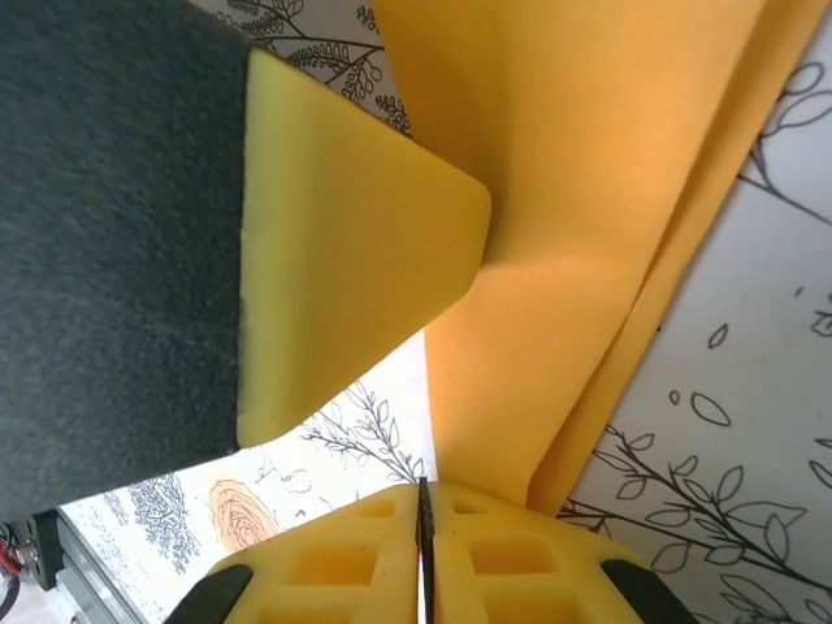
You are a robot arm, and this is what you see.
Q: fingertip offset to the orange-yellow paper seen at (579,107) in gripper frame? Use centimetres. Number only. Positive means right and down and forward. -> 1.8, -6.8, -0.3
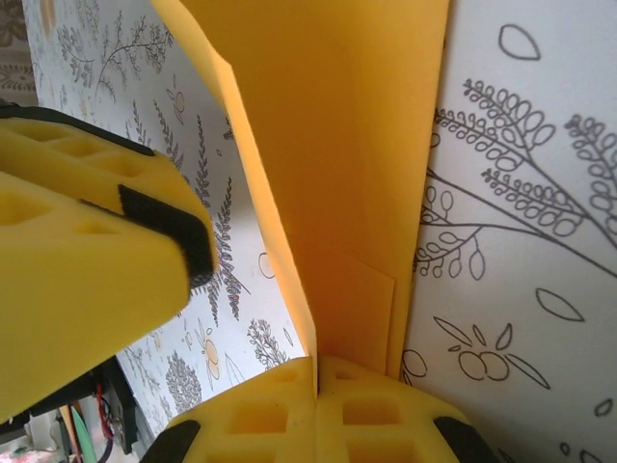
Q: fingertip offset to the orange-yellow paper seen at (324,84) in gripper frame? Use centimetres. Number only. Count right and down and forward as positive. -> 0.1, -6.7, 0.6
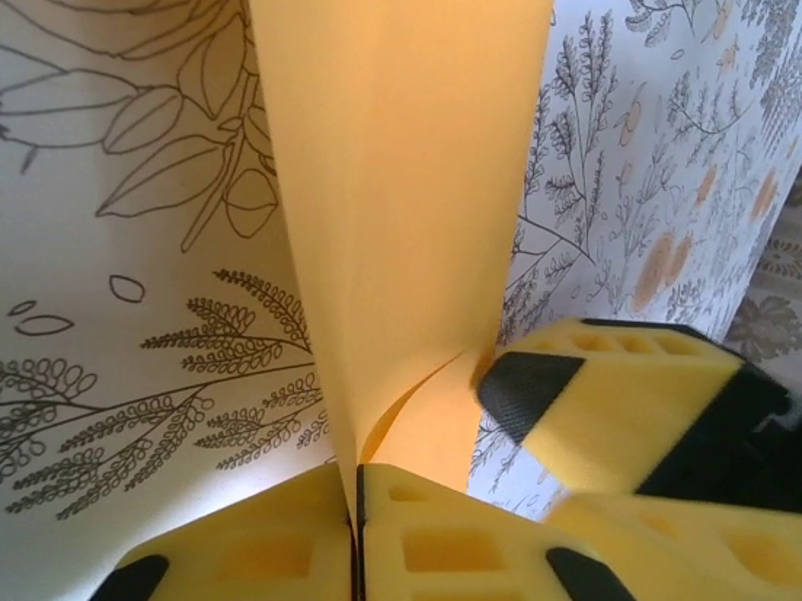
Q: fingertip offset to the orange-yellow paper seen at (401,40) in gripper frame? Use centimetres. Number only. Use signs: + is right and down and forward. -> 0.7, -6.7, 2.5
